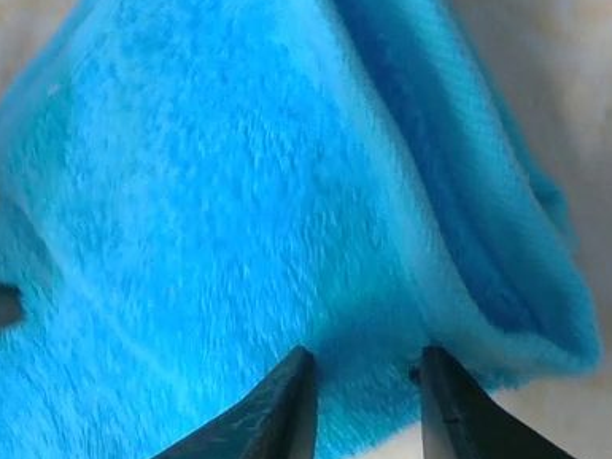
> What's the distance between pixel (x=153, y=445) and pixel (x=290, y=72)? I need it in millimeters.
approx 109 millimeters
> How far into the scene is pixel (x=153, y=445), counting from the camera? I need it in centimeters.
It's 19.2 centimeters away.
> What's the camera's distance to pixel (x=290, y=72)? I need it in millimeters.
Looks like 153 millimeters.
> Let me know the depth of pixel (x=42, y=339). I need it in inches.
It's roughly 8.4 inches from the lens.
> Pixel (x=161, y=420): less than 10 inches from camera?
Yes
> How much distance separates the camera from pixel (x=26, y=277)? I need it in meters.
Maybe 0.215 meters.
